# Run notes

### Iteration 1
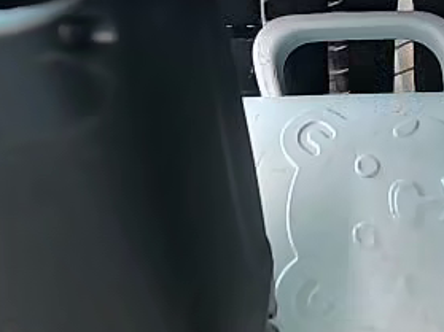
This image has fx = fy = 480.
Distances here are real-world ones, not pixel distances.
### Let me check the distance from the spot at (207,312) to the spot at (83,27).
32 mm

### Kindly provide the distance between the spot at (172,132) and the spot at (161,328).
19 mm


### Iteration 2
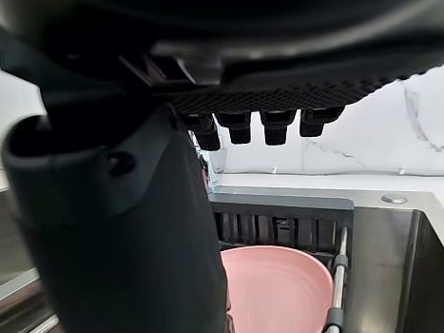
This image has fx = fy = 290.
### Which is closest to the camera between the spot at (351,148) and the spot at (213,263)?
the spot at (213,263)

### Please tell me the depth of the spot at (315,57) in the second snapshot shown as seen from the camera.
62 mm

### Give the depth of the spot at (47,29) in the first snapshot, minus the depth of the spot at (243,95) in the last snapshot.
-37 mm

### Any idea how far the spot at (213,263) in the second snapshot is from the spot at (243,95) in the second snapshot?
45 mm

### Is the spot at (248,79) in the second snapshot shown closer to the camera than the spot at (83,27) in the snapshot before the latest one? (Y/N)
N

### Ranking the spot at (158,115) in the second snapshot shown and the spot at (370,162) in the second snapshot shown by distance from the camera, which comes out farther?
the spot at (370,162) in the second snapshot shown

